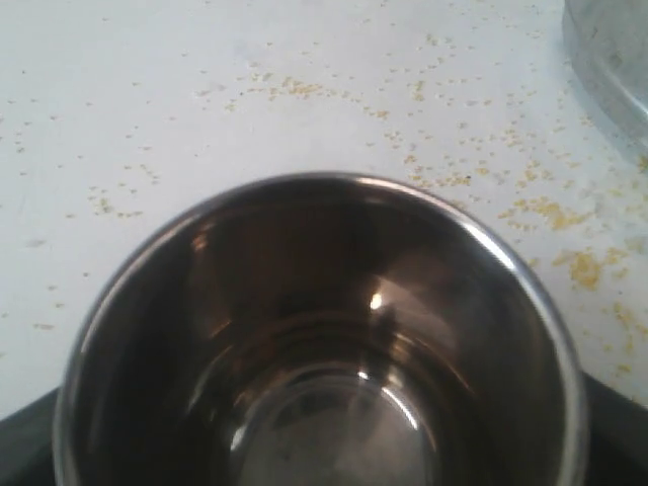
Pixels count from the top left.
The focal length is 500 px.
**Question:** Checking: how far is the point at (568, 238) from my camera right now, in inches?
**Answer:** Roughly 6.4 inches.

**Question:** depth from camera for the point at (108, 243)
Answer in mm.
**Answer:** Roughly 170 millimetres.

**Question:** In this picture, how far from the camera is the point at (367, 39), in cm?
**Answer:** Roughly 23.3 centimetres.

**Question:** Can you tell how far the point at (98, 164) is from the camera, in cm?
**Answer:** Roughly 19.3 centimetres.

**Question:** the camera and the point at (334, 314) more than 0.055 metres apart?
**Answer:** Yes.

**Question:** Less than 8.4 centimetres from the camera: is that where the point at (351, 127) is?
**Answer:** No.

